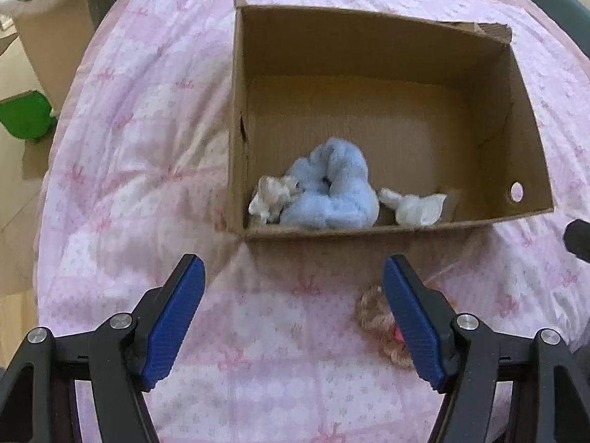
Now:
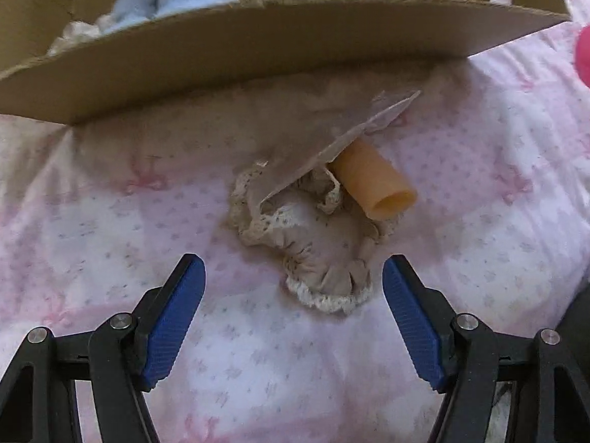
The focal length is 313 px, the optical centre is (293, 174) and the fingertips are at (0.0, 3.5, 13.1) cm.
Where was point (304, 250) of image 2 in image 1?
[396, 334]
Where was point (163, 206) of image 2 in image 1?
[317, 305]
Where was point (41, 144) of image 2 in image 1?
[223, 249]
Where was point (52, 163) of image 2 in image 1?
[236, 264]
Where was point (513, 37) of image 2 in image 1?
[521, 216]
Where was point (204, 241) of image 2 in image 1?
[340, 326]
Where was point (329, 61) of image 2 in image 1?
[415, 232]
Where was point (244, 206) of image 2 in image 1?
[368, 310]
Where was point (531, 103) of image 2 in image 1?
[527, 254]
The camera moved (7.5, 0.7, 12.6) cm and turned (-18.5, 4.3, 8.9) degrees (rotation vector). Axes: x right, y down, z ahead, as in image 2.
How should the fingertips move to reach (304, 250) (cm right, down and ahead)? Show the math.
In image 1: (396, 334)
Lens distortion: too large to triangulate
Depth by eye ≈ 13.4 cm
Right of the camera = (x - centre x) · depth / focal length = (304 - 293) · 13.4 / 313 = 0.5 cm
Down from the camera = (y - centre y) · depth / focal length = (250 - 174) · 13.4 / 313 = 3.3 cm
Offset = (right, down, depth) - fingertips = (0.5, 3.3, 13.4) - (0.0, 3.5, 13.1) = (0.5, -0.2, 0.3) cm
Between the fingers? yes
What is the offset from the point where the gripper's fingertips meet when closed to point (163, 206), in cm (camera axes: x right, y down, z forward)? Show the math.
In image 1: (317, 305)
Lens distortion: too large to triangulate
Depth by eye ≈ 14.3 cm
Right of the camera ≈ -6.4 cm
Down from the camera ≈ 1.5 cm
Offset = (right, down, depth) - fingertips = (-6.4, 1.5, 14.3) - (0.0, 3.5, 13.1) = (-6.4, -2.0, 1.2) cm
Between the fingers? no
